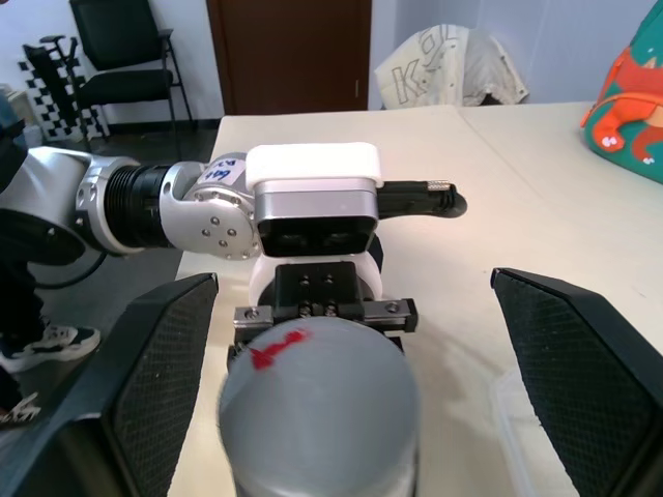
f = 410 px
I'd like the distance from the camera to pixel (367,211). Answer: Maybe 0.133 m.
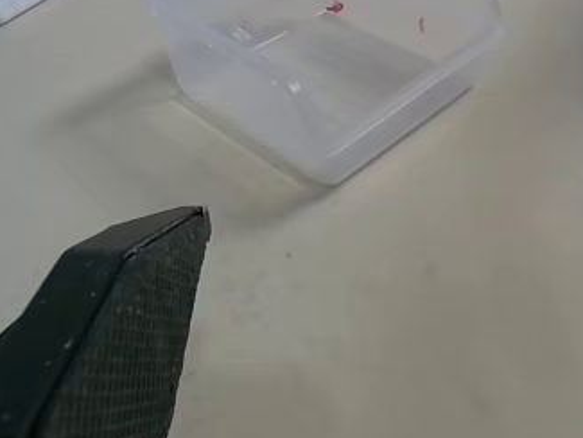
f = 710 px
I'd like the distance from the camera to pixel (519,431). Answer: Maybe 0.159 m.
